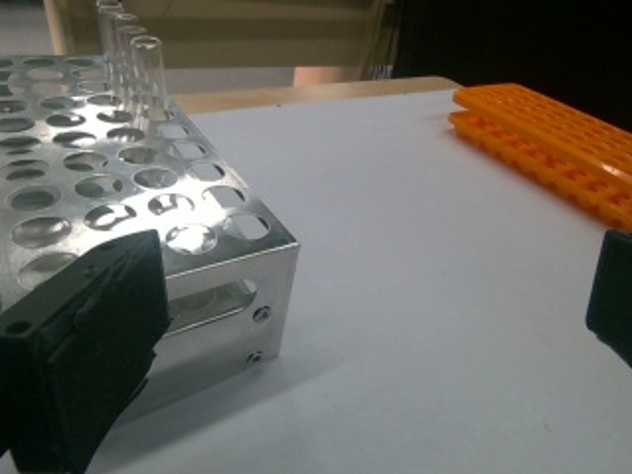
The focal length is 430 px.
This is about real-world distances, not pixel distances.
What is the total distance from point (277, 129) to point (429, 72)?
129.0 cm

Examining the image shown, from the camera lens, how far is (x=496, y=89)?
50.1cm

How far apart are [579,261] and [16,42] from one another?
3.14 m

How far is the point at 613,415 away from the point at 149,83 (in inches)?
12.47

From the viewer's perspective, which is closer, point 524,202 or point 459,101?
point 524,202

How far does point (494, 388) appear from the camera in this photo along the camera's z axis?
0.22m

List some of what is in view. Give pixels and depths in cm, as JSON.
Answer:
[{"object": "metal rack", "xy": [125, 210], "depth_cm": 17.3}]

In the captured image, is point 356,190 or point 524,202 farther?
point 524,202

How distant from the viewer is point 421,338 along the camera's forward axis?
23.7cm

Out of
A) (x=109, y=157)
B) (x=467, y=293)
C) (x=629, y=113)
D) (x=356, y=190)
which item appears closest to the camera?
(x=109, y=157)

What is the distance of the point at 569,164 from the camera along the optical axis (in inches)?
15.25

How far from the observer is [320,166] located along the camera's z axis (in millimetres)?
379

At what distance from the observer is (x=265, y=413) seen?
18.9 centimetres

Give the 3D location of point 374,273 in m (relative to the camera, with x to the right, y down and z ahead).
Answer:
(0.038, 0.024, 0.275)

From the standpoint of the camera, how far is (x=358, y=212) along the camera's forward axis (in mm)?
330

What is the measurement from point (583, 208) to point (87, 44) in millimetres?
1498

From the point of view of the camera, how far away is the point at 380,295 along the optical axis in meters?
0.26

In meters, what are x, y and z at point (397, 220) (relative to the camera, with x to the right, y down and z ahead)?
(0.064, -0.013, 0.331)
